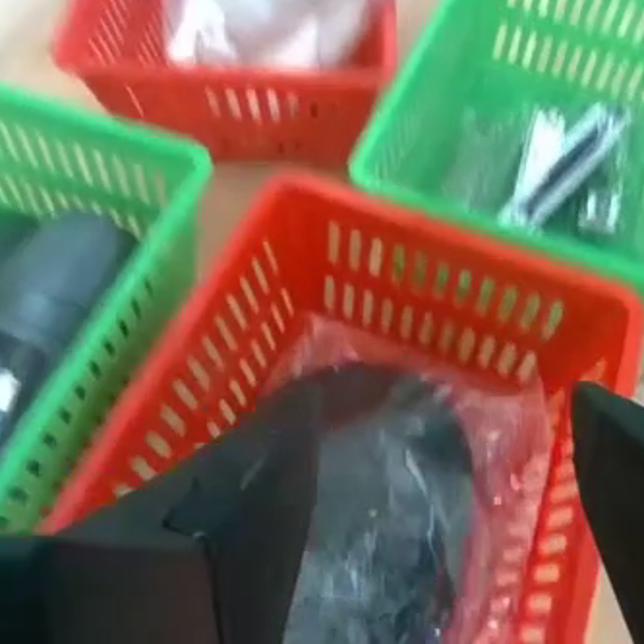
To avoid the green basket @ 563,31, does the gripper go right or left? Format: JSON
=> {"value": "left"}
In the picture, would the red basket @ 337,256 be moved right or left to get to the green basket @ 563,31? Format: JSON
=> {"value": "right"}
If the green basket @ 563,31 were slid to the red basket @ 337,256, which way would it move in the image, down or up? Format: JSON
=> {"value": "down"}
